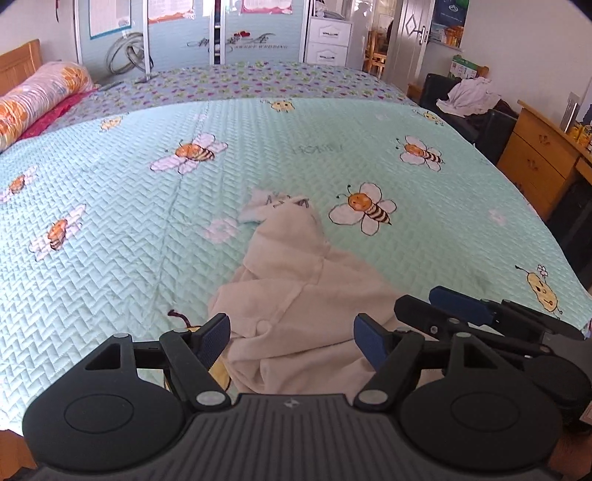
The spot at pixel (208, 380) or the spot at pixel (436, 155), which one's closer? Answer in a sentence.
Pretty sure it's the spot at pixel (208, 380).

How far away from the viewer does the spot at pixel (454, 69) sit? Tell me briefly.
160.0cm.

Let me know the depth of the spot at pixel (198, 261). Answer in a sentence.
It's roughly 36.3cm from the lens.

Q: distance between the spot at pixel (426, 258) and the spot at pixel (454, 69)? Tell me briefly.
224.2cm or so.

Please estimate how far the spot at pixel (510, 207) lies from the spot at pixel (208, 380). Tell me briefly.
Approximately 74.9cm.

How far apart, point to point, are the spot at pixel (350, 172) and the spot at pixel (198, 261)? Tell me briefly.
Around 35.5cm, point to point.

